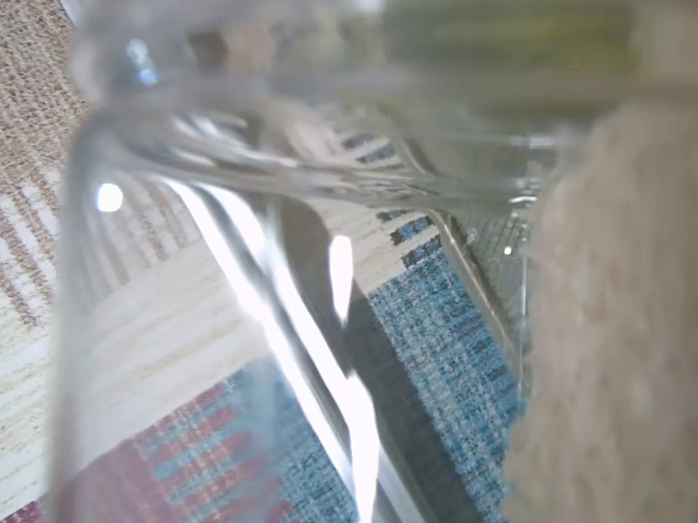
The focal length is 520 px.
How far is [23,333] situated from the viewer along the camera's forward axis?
364 millimetres

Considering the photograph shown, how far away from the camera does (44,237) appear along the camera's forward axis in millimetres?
346

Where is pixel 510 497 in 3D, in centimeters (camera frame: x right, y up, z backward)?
(2.9, -3.9, -8.9)

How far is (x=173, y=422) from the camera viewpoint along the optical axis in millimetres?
310

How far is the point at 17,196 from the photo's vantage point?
0.35 meters

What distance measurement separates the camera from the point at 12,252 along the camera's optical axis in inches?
14.00

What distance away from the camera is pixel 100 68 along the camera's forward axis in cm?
28.3

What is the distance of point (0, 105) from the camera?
34.5cm

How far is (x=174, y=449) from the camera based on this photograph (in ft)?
1.02
